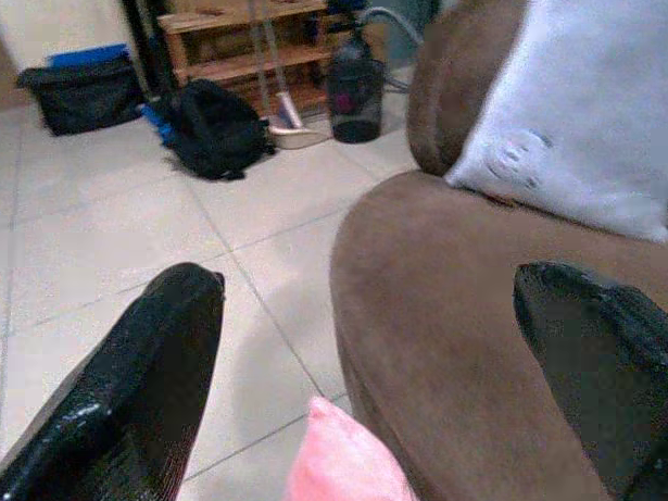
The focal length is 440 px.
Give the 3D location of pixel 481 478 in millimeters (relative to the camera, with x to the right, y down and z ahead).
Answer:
(119, 183, 350)

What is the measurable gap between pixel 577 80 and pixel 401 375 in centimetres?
38.7

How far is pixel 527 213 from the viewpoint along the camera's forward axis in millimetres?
564

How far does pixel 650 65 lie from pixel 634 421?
0.54 m

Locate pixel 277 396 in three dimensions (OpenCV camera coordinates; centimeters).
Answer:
(-10.8, 27.9, 84.0)

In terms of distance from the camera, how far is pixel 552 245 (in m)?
0.51

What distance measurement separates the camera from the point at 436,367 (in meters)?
0.41

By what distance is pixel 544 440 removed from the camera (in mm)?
349

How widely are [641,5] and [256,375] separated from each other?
815 mm

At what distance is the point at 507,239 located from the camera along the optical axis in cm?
52.0

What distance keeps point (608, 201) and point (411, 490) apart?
39.7 cm

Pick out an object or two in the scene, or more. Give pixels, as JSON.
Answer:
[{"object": "dark canister", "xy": [355, 91]}]

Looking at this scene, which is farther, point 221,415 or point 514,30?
point 221,415

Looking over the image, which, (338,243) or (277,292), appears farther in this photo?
(277,292)

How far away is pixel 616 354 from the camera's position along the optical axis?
69 mm

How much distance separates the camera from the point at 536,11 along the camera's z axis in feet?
1.71

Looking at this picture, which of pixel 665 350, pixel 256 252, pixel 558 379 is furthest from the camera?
pixel 256 252

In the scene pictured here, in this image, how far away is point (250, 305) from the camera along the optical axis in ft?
3.35
